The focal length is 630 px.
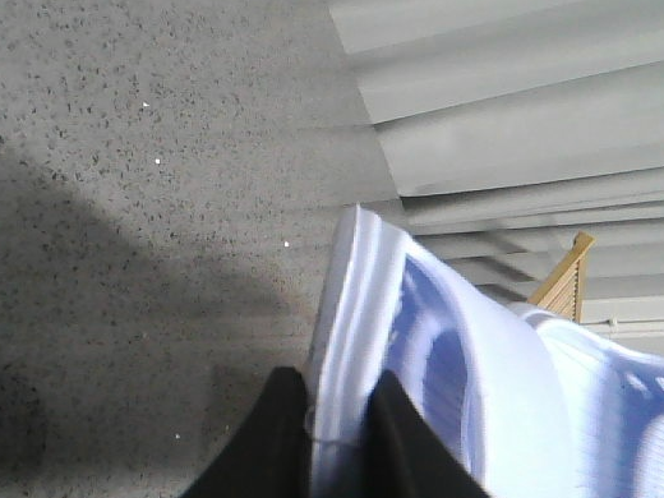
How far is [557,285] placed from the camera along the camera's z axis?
95.1 centimetres

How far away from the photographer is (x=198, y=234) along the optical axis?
34.0 centimetres

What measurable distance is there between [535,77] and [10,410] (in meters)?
0.656

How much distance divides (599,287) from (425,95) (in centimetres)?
65.7

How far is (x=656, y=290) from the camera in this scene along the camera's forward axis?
119.2cm

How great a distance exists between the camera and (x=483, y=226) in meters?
1.055

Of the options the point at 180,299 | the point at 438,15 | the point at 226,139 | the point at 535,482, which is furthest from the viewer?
the point at 438,15

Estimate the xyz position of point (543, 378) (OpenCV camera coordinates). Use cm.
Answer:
(5.3, 3.2, 15.8)

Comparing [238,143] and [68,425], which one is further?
[238,143]

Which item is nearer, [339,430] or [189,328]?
[339,430]

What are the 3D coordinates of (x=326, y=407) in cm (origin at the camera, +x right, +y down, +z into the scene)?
(-0.1, 2.4, 9.8)

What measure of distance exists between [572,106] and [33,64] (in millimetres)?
682

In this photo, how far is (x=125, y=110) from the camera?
286mm

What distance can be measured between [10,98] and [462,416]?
0.606ft

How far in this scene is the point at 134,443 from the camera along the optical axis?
27.5cm

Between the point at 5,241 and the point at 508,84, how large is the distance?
630 millimetres

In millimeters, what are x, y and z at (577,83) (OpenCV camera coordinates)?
(290, -195, 743)

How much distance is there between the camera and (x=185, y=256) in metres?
0.326

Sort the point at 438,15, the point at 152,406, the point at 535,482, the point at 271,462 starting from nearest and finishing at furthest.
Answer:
1. the point at 271,462
2. the point at 535,482
3. the point at 152,406
4. the point at 438,15

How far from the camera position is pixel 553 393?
15.9 cm

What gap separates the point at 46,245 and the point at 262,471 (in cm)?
18.4

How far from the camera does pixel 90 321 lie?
0.252 meters

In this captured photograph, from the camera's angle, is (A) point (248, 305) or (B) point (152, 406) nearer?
(B) point (152, 406)
